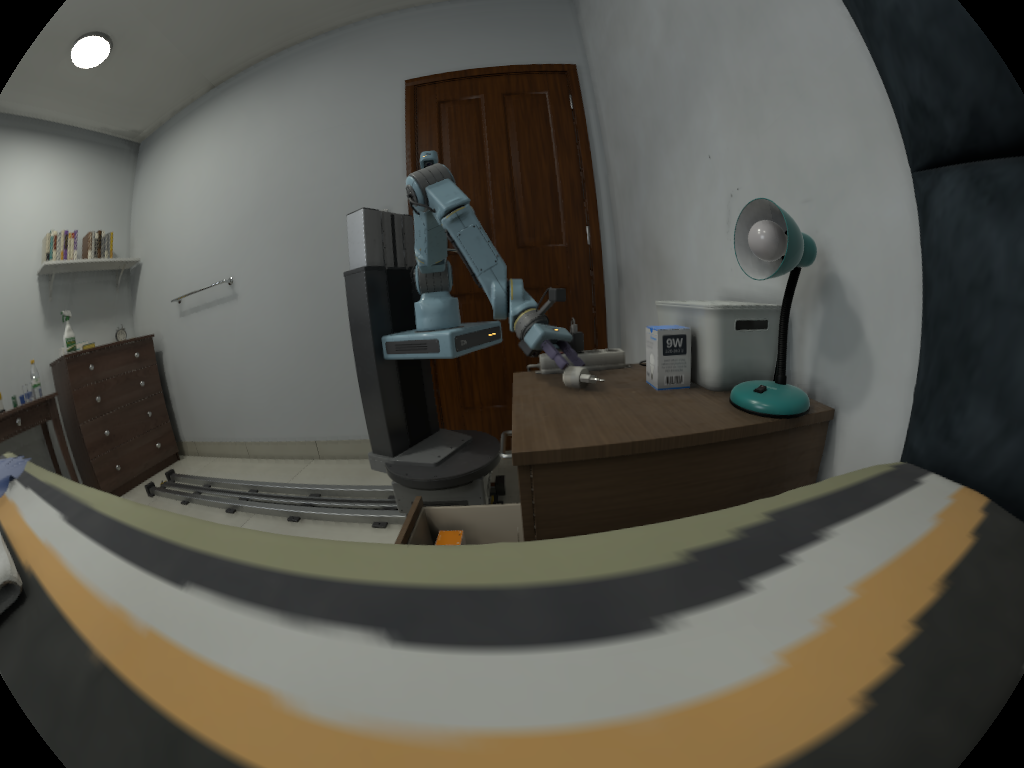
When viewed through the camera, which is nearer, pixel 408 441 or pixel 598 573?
pixel 598 573

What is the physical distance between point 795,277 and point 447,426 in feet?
5.32

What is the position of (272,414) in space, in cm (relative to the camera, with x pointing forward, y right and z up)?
(177.8, -142.8, -18.2)

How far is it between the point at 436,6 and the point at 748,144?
207.1 cm

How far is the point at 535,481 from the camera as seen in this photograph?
425 millimetres

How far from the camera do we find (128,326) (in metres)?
1.57

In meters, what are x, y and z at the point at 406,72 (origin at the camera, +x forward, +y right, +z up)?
(1.319, -0.564, 1.665)

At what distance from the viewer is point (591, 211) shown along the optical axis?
1508 millimetres

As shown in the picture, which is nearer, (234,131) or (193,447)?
(234,131)

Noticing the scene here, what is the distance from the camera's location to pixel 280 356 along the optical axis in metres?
1.70

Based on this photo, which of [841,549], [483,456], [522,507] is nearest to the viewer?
[841,549]

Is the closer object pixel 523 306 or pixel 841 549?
pixel 841 549

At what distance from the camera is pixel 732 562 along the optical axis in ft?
0.45

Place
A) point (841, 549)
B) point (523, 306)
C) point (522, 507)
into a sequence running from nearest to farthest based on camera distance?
1. point (841, 549)
2. point (522, 507)
3. point (523, 306)

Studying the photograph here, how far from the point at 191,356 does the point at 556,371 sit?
2.43 metres

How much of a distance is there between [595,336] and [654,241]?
2.083 ft

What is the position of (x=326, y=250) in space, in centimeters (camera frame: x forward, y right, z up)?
(156.2, -95.2, 68.5)

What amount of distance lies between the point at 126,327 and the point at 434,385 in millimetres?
2664

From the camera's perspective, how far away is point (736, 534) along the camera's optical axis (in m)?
0.16

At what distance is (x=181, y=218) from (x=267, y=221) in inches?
35.39

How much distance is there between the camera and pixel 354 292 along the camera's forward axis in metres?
1.08

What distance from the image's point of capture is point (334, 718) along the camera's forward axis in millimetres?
77

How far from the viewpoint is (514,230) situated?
5.087 feet
